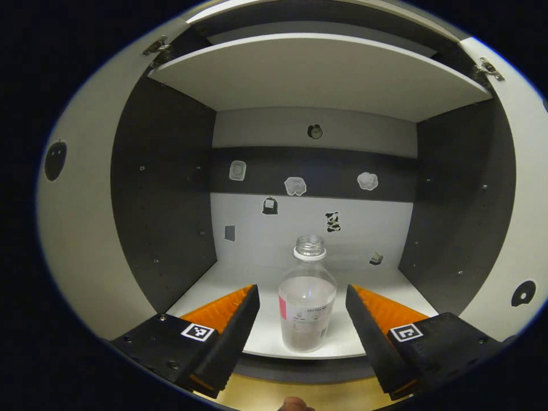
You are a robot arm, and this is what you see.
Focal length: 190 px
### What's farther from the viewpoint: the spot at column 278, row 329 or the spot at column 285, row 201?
the spot at column 285, row 201

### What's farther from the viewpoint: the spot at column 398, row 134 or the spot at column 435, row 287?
the spot at column 398, row 134

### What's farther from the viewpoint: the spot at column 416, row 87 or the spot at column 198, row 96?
the spot at column 198, row 96

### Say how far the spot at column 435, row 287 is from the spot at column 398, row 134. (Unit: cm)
36.6 centimeters

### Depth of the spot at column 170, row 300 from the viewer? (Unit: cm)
24.8 centimeters

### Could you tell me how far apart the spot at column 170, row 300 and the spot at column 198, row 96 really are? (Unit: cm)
43.4 centimeters

